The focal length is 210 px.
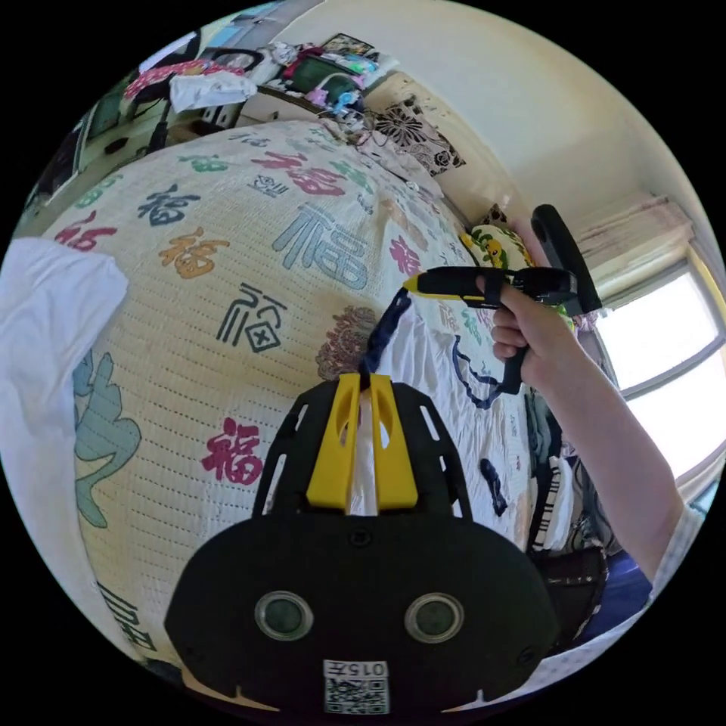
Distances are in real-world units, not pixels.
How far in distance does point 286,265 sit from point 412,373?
0.699ft

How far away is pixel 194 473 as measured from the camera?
0.369ft

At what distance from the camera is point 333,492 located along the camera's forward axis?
0.203 feet

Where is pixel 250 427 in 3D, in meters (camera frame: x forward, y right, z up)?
(0.151, -0.093, -0.046)

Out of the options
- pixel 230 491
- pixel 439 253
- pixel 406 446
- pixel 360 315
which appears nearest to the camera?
pixel 406 446

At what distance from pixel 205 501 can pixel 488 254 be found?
1.421m

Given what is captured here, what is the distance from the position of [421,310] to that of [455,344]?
0.098m

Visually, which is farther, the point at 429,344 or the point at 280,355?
the point at 429,344

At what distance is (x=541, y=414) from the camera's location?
702 mm

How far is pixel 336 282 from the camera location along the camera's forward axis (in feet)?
0.859

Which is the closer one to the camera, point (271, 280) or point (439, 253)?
point (271, 280)

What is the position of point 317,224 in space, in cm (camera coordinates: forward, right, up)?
(27.6, -7.6, 22.1)

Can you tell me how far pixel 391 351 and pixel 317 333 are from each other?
105mm

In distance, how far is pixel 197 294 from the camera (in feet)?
0.486

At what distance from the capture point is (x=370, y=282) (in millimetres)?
306

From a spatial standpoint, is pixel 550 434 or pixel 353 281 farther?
pixel 550 434

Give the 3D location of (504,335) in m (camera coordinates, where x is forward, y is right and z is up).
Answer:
(0.180, 0.133, 0.033)

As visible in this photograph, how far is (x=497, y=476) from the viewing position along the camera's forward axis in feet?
1.162

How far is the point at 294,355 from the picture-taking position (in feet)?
0.640

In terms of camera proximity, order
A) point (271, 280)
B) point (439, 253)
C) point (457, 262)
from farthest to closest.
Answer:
point (457, 262), point (439, 253), point (271, 280)

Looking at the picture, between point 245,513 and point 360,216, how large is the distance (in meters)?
0.495

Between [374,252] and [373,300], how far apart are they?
0.119 meters

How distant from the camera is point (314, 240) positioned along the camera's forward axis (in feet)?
0.857
